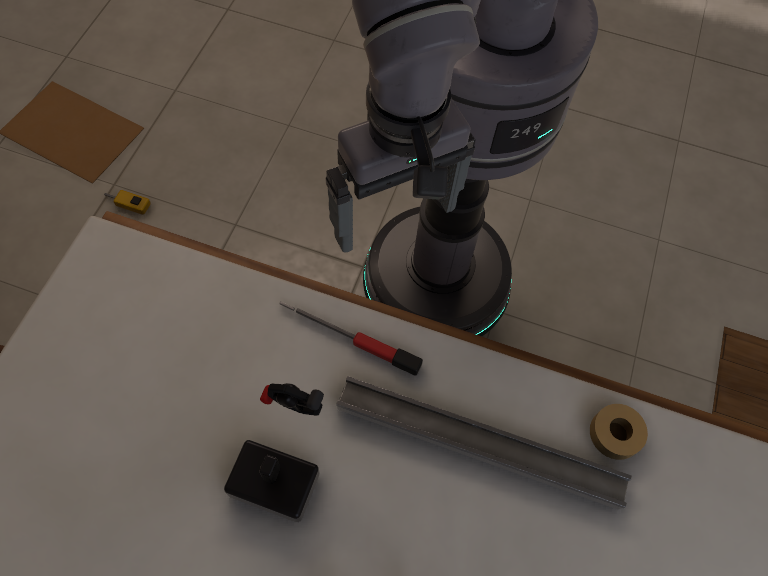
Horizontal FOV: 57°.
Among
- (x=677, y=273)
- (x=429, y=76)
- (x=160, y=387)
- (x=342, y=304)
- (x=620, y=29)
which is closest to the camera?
(x=429, y=76)

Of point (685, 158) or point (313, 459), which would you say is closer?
point (313, 459)

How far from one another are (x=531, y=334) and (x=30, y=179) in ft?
5.736

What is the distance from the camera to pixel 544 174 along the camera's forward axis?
2485 mm

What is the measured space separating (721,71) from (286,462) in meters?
2.458

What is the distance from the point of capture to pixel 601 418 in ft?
3.955

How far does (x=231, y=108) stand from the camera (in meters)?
2.564

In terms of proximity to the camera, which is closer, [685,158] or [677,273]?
[677,273]

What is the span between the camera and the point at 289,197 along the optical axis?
7.870ft

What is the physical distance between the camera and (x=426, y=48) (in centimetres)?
47.4

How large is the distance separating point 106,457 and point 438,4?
97.8 cm

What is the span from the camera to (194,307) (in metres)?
1.302

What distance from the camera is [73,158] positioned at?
2.429 metres

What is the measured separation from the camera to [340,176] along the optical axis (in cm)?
63.4

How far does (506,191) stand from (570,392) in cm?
130.2

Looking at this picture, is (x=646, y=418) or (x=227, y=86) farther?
(x=227, y=86)

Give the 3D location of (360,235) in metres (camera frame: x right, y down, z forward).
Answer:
(-0.078, -0.175, 2.342)

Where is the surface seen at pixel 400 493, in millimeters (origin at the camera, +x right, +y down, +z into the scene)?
(27, 340, 1165)

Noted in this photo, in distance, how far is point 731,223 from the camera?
95.38 inches

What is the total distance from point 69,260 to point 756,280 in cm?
207.6

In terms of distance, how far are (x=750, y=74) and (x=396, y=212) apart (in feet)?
5.055

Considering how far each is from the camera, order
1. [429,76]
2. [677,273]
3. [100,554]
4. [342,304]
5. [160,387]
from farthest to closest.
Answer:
[677,273], [342,304], [160,387], [100,554], [429,76]

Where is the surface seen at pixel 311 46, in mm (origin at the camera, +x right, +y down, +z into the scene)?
(-280, -932, 2717)
